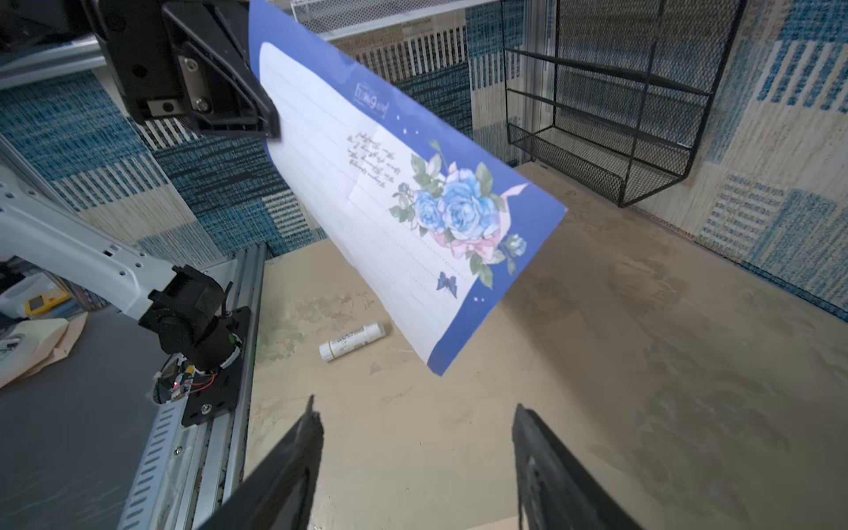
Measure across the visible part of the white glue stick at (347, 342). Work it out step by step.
Actual size ≈ 9.7 cm
Endpoints: (320, 355), (383, 325)
Size in pixels = √((383 - 320)² + (355 - 325)²) = 70 px
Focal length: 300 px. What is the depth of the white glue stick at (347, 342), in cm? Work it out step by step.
Distance from the camera = focal length · actual size / size in pixels = 300 · 9.7 / 70 = 41.6 cm
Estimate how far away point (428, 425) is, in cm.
35.0
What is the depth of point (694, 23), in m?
0.416
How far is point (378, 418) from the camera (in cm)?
36.7
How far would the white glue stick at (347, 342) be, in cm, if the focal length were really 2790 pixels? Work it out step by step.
Distance from the camera = focal length · actual size / size in pixels = 2790 · 9.7 / 70 = 386.6 cm
